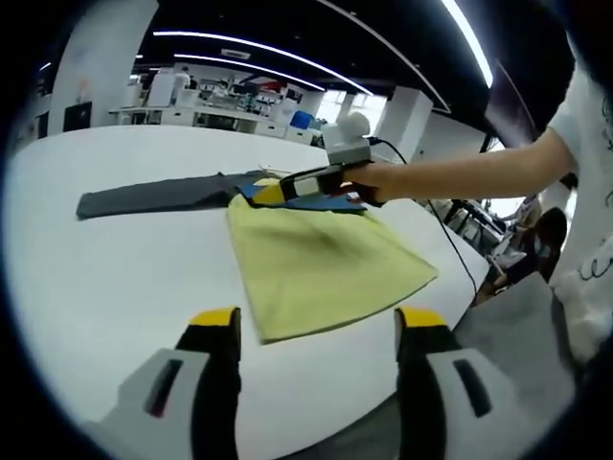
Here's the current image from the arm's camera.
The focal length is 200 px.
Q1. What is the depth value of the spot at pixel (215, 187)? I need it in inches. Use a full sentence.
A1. Along the camera's viewing axis, the spot at pixel (215, 187) is 14.3 in out.

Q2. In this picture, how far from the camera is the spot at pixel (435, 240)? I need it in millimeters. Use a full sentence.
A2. The range from the camera to the spot at pixel (435, 240) is 551 mm.

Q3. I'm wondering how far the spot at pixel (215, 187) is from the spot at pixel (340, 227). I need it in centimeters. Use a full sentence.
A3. distance from the spot at pixel (340, 227) to the spot at pixel (215, 187) is roughly 26.1 cm

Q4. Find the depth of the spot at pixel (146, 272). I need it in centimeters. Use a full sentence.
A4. The spot at pixel (146, 272) has a depth from the camera of 15.9 cm.

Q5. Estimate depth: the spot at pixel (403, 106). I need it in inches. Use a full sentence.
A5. From the lens, the spot at pixel (403, 106) is about 149.8 in away.

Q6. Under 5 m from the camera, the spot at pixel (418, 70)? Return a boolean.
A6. true

